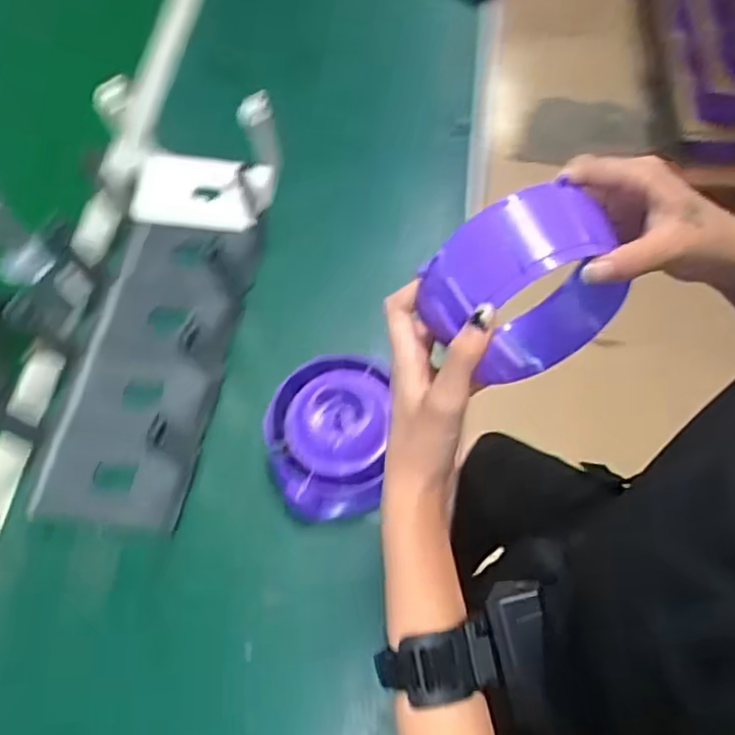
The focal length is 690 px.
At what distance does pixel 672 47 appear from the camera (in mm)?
1819

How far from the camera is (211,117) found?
0.881 meters

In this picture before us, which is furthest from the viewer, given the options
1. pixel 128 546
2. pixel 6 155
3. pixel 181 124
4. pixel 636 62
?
pixel 6 155

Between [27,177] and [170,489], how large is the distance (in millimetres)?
1912

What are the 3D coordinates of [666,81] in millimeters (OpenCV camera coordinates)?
(807, -774, 1859)

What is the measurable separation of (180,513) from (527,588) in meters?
0.349

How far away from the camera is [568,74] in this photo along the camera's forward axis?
1863 millimetres

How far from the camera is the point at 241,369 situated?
2.369ft

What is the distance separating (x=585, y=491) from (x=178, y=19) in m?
1.550

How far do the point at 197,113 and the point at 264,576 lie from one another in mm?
584

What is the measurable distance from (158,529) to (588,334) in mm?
402

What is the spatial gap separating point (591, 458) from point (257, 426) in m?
0.359

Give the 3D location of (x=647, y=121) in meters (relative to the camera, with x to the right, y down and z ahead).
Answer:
(0.784, -0.687, 1.924)

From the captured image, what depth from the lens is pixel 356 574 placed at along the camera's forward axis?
0.615 metres

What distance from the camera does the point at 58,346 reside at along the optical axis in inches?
26.22

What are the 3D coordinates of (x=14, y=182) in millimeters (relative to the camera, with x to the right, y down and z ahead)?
(-1102, -579, 2150)

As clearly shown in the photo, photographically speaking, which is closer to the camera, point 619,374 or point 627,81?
point 619,374

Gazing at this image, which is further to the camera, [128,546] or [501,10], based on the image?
[501,10]

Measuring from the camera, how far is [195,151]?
0.890m

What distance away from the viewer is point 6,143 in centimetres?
206.0

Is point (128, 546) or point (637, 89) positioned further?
point (637, 89)

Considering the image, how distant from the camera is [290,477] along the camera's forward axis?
0.604 meters

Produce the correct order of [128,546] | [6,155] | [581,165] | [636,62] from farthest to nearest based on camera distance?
[6,155], [636,62], [128,546], [581,165]
